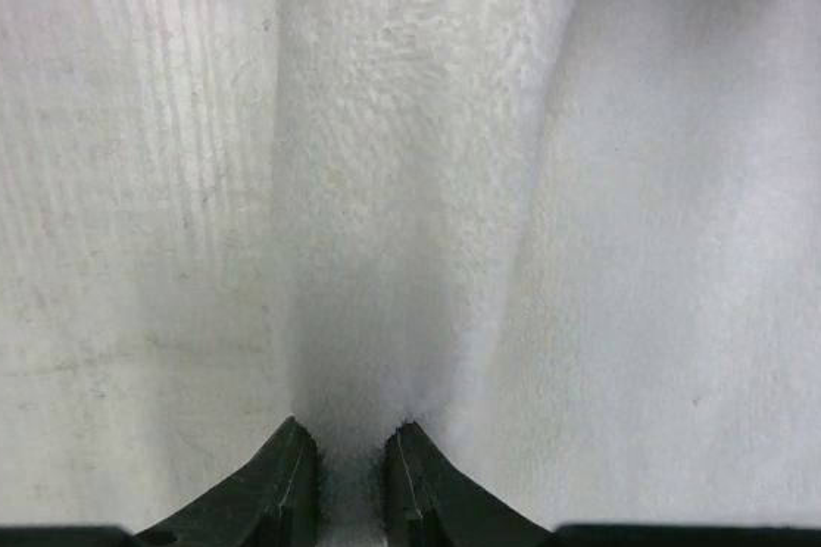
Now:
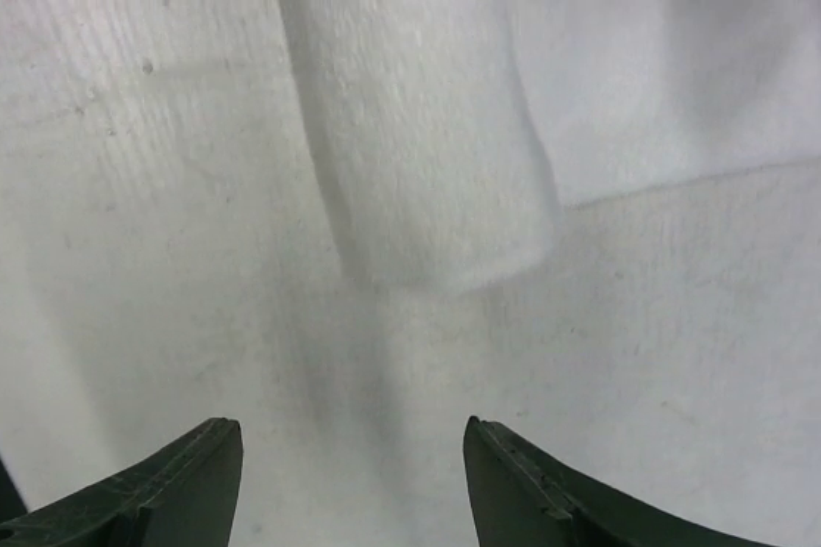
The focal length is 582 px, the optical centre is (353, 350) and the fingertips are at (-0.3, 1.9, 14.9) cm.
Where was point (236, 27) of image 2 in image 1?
[255, 313]
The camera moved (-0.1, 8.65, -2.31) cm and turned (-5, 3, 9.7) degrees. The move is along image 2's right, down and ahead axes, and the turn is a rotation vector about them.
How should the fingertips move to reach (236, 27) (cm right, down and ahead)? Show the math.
Same point in image 1: (255, 313)
Lens distortion: small
Corrected for the turn = (255, 313) rotated by (5, -3, -9.7) degrees = (213, 281)
Disparity in y = 281 - 27 = 254 px
Pixels from centre = 281 - 350 = -69 px
Depth = (focal length × move down - pixels from centre × move ahead) / disparity = (582 × 8.65 - (-69) × (-2.31)) / 254 = (5034.3 - 159.39) / 254 = 4874.91 / 254 = 19.2 cm
Right of the camera = (x - centre x) × depth / focal length = (236 - 353) × 19.2 / 582 = -3.9 cm
Down from the camera = (y - centre y) × depth / focal length = (27 - 350) × 19.2 / 582 = -10.7 cm
Offset = (right, down, depth) - fingertips = (-3.9, -10.7, 19.2) - (-0.3, 1.9, 14.9) = (-3.6, -12.6, 4.3) cm
Would the fingertips close on that exact spot? no
